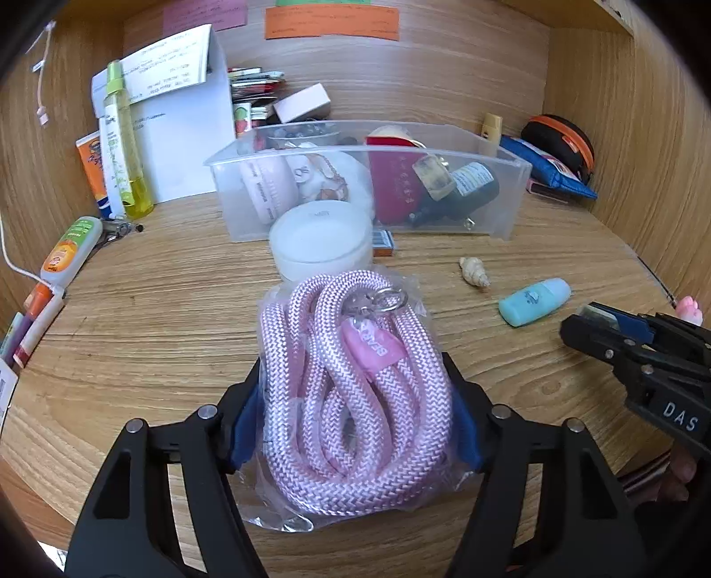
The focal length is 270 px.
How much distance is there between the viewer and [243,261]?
193mm

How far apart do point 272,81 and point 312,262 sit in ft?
0.866

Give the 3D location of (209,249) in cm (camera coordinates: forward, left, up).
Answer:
(20.6, 12.3, 3.2)

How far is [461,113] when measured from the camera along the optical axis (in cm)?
39.0

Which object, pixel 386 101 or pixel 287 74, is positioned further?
pixel 386 101

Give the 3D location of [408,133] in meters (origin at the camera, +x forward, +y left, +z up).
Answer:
(0.295, -0.065, 0.190)

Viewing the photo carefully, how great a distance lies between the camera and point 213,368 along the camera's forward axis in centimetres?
12.5

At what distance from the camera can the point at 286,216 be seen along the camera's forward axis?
0.173 meters

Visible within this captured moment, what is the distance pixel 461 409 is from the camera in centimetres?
8.0

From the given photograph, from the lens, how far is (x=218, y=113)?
0.796ft

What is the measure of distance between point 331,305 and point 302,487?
0.236 ft

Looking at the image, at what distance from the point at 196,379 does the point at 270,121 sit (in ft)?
1.062

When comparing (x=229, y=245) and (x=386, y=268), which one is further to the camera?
(x=229, y=245)

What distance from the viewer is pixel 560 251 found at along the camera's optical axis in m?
0.222

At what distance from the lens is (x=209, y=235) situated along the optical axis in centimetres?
22.3

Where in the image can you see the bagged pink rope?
(351, 383)

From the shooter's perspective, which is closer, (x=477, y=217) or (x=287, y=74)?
(x=477, y=217)

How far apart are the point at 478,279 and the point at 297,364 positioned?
12.9cm
